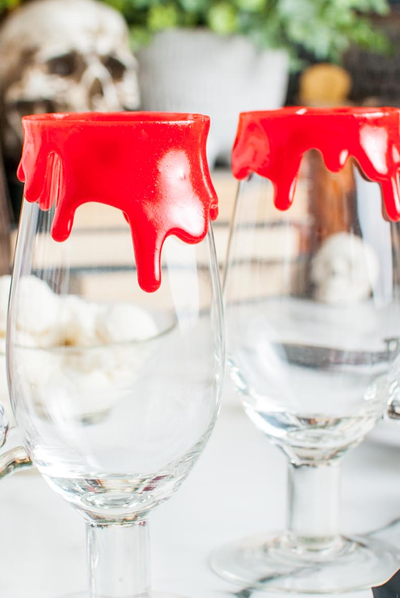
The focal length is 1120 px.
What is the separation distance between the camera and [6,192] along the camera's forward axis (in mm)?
1278

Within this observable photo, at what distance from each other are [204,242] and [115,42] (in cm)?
88

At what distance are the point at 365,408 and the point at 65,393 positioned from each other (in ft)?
0.55

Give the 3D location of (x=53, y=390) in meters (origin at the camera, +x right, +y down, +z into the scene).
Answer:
(-0.06, 0.04, 0.43)

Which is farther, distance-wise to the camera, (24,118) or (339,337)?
(339,337)

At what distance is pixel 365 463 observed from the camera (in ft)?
2.44

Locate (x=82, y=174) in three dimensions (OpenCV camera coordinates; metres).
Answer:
(-0.04, -0.04, 0.40)

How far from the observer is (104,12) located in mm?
1268

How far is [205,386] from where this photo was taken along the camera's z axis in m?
0.44

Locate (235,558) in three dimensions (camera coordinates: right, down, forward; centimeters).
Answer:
(2, 13, 56)

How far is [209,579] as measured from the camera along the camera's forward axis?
1.78 ft

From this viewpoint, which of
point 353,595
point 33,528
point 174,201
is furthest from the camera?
point 33,528

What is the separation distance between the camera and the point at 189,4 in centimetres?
133

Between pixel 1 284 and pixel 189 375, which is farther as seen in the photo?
pixel 1 284

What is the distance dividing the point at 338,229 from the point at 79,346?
140mm

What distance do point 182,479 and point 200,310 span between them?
0.07 metres

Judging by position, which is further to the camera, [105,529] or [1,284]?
[1,284]

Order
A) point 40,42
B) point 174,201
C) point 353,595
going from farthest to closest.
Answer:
1. point 40,42
2. point 353,595
3. point 174,201

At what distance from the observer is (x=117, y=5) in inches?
52.9

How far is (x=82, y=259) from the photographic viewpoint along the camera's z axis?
0.44 m

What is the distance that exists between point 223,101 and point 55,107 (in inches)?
8.8

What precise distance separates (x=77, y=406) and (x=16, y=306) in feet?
0.15

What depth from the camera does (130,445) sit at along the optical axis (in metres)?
0.43
